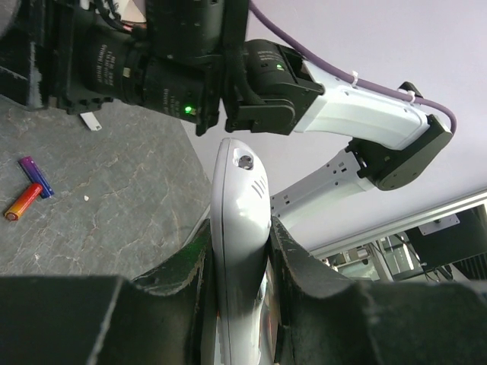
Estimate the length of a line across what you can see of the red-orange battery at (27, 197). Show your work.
Real size ≈ 4.2 cm
Endpoints: (8, 219), (40, 184)
Size in pixels = sqrt((40 - 8)^2 + (219 - 184)^2) = 47 px
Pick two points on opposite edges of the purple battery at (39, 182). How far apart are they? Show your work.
Real size ≈ 4.3 cm
Endpoints: (23, 157), (49, 196)
Size in pixels = sqrt((49 - 23)^2 + (196 - 157)^2) = 47 px
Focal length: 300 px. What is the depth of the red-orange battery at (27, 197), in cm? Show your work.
Distance from the camera = focal length * real size / size in pixels = 300 * 4.2 / 47 = 26.8 cm
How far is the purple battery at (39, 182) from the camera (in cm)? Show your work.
Distance from the camera = focal length * real size / size in pixels = 300 * 4.3 / 47 = 27.4 cm
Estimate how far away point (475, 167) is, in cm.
80.0
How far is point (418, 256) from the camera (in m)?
0.960
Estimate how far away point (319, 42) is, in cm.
73.9
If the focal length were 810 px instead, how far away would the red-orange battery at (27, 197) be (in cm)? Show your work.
Distance from the camera = focal length * real size / size in pixels = 810 * 4.2 / 47 = 72.4 cm
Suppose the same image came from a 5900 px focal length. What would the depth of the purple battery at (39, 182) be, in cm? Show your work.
Distance from the camera = focal length * real size / size in pixels = 5900 * 4.3 / 47 = 539.8 cm
